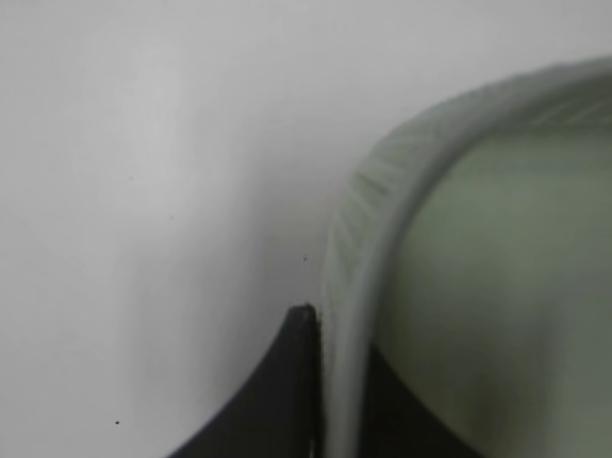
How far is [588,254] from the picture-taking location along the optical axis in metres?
0.180

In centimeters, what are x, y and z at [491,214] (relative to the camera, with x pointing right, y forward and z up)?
(6.3, 17.8, 0.5)

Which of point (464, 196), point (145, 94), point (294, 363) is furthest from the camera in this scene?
point (145, 94)

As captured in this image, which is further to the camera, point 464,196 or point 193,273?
point 193,273

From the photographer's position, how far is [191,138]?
0.216 m

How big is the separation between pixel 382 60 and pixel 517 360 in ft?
0.433

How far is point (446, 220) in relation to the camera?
17.9 cm

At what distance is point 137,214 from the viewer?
0.712ft

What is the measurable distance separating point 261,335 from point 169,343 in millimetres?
39

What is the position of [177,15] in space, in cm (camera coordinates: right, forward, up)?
(-5.2, 20.8, 8.6)

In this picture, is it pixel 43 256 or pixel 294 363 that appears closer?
pixel 294 363

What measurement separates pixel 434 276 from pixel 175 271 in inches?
4.27

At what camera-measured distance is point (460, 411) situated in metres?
0.186

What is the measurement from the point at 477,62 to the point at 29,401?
9.41 inches

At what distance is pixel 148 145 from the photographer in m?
0.213

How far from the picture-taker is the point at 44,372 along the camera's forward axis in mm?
220

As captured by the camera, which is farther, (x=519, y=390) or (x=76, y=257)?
(x=76, y=257)

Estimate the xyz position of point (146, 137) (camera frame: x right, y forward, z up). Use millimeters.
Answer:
(-65, 213, 37)

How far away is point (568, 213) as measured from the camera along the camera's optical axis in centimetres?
17.8

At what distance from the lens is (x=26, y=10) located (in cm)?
19.8

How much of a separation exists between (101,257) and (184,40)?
95 mm

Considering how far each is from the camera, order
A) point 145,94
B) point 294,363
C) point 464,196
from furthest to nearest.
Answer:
point 145,94
point 464,196
point 294,363

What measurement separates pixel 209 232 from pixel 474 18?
14.9cm
